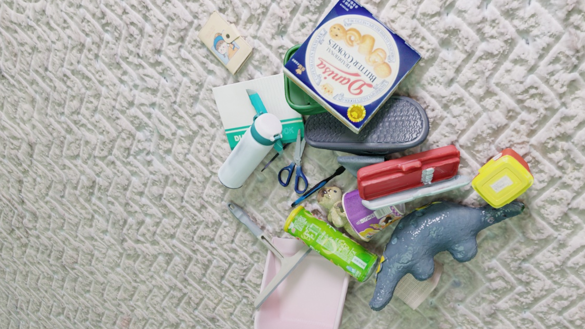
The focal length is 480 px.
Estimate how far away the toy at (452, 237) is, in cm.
95.1
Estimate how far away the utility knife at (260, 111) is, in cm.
103.9
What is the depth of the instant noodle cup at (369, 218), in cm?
99.7
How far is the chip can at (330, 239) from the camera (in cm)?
107.4
